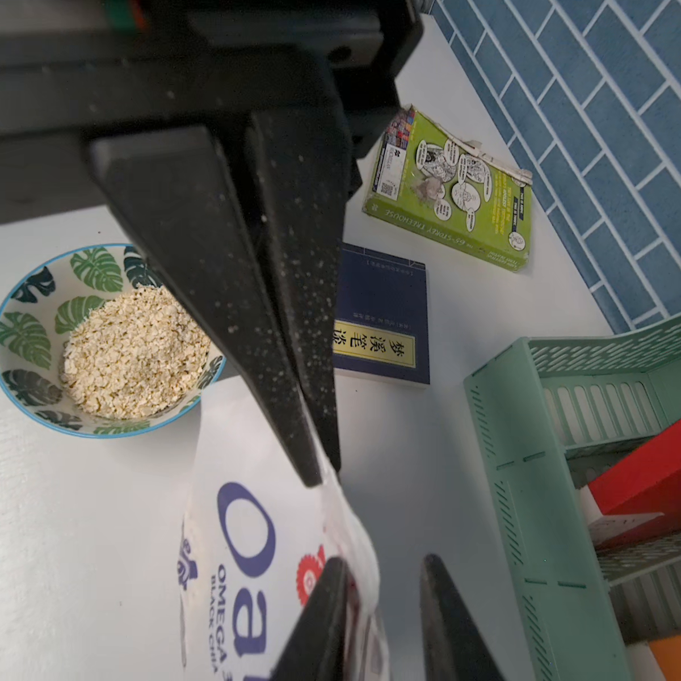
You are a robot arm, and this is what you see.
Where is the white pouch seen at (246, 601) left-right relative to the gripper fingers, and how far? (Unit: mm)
About 47 mm to the left, I think.

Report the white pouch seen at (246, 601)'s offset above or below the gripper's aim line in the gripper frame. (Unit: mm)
Estimate: 47 mm down.

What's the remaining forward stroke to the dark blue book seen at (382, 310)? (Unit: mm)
That'd be 290 mm.

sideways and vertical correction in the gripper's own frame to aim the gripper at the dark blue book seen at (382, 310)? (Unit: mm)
Move 5 mm to the right and 45 mm down.

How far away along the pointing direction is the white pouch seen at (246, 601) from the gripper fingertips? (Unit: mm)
It's 22 mm.

